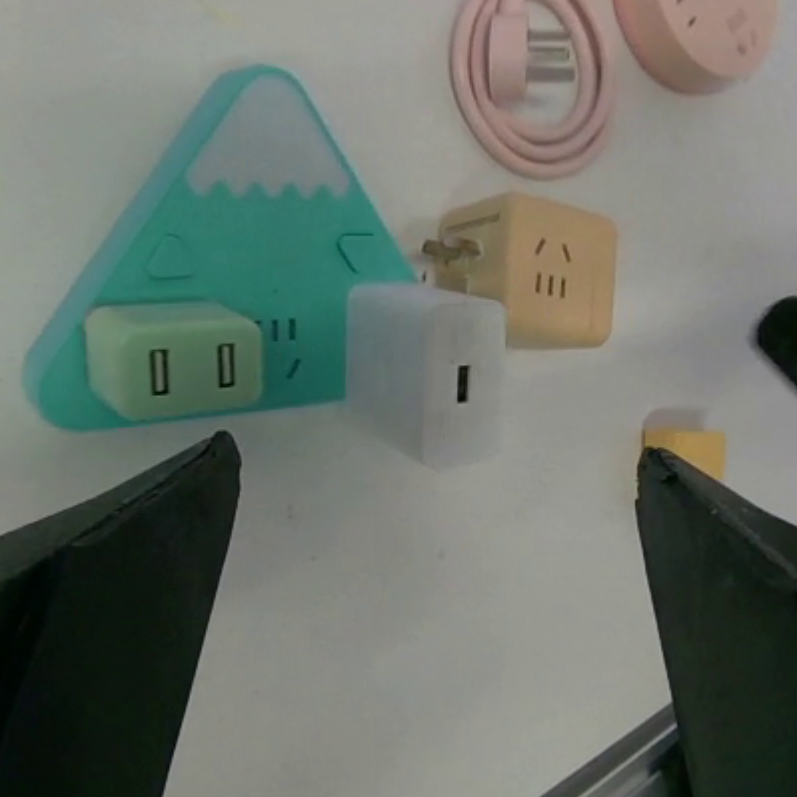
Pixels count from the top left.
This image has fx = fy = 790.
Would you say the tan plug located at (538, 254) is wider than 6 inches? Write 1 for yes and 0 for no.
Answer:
0
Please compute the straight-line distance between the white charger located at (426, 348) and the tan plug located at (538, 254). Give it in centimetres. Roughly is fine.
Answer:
Around 8 centimetres.
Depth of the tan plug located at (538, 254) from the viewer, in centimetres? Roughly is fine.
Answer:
Around 31 centimetres.
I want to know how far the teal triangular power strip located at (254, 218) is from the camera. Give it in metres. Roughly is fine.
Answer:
Around 0.26 metres.
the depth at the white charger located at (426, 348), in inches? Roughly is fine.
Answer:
Around 10 inches.
